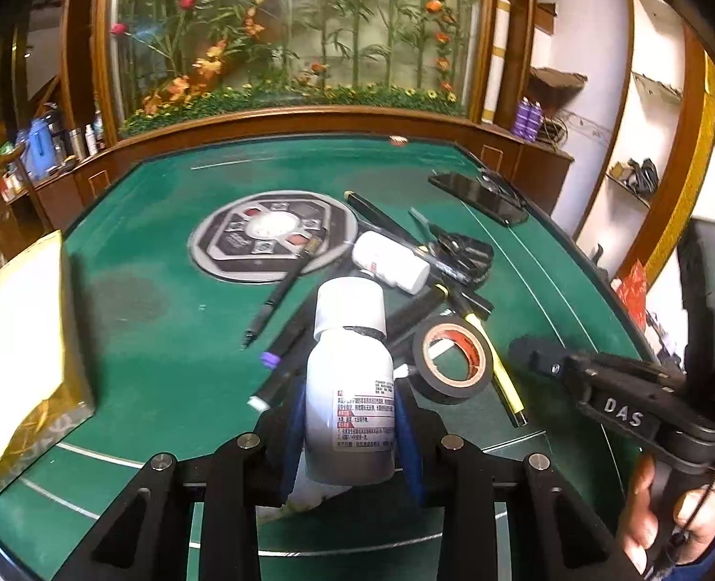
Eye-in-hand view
What is the distance between the camera and the green table at pixel x=170, y=361 (centimetres)?
Answer: around 18.5 centimeters
Out of the spot at x=129, y=115 and the spot at x=391, y=544, which one is the farther away?
Answer: the spot at x=129, y=115
For this photo, is the spot at x=313, y=203 or the white bottle at pixel x=350, y=400 closer to the camera?
Answer: the white bottle at pixel x=350, y=400
Tell me the distance from the viewpoint to the spot at x=313, y=70. Give it in centimetres.
Answer: around 104.7 centimeters
